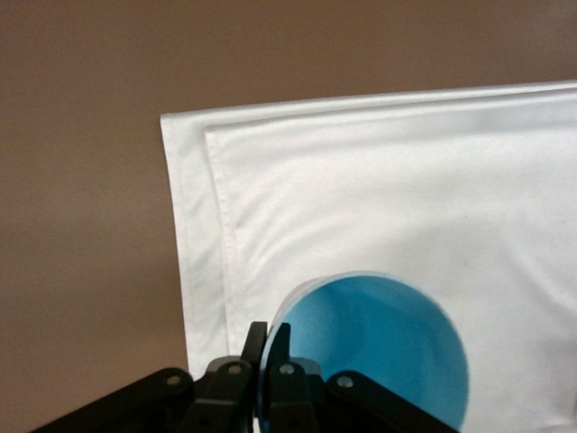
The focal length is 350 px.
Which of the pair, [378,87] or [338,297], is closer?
[338,297]

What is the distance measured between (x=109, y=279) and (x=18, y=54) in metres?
0.23

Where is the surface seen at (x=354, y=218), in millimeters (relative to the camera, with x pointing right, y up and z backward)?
(63, 2, -345)

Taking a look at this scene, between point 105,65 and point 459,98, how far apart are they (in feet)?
1.13

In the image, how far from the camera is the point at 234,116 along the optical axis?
13.25 inches

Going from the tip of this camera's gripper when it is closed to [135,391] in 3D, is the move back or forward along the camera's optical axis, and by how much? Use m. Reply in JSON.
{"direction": "back", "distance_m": 0.061}

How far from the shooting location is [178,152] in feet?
1.10

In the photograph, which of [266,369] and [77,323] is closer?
[266,369]

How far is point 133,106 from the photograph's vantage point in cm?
33.6

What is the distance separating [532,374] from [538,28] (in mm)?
348

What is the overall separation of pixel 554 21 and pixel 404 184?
0.21 metres

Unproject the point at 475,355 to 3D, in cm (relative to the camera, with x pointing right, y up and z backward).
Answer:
(19.0, -14.0, -35.7)

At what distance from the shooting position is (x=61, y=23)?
33.0 centimetres

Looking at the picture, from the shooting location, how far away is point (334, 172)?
1.119 ft

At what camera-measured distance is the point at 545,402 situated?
14.24 inches

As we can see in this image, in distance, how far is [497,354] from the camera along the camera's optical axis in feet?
1.17

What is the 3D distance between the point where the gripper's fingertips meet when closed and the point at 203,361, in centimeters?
21.8

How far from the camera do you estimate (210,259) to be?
13.57 inches

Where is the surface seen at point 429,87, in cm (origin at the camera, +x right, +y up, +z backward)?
(13.5, 13.0, -34.0)

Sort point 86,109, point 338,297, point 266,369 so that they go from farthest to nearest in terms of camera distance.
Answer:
point 86,109
point 338,297
point 266,369

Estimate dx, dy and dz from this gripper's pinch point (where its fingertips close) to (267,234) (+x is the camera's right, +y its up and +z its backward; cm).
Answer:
(-1.3, 4.8, -17.9)

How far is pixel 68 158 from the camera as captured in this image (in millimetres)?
338

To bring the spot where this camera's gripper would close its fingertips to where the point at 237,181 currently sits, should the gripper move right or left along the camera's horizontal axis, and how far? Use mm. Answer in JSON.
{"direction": "left", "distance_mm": 42}

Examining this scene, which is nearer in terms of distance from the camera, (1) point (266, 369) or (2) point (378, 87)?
(1) point (266, 369)

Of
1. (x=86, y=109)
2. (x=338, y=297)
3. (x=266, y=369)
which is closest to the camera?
(x=266, y=369)

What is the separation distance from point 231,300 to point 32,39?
1.031ft

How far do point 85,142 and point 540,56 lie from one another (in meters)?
0.45
